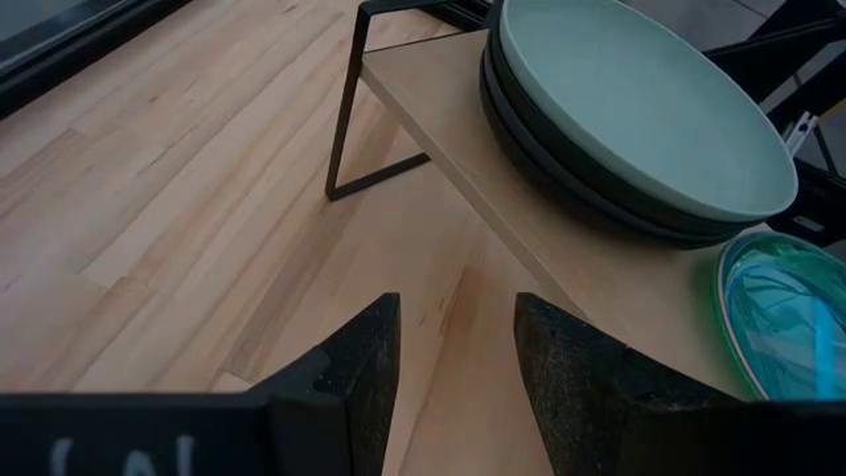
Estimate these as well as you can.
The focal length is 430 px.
Operator: Is the black plate at (569, 198) within 3.8 centimetres of the gripper's line of approach? Return a boolean.
Robot: false
Operator: Tell me the distance from the camera to the black plate at (569, 198). Use a full sentence.
Robot: In camera coordinates, the black plate at (569, 198) has a depth of 22.9 centimetres.
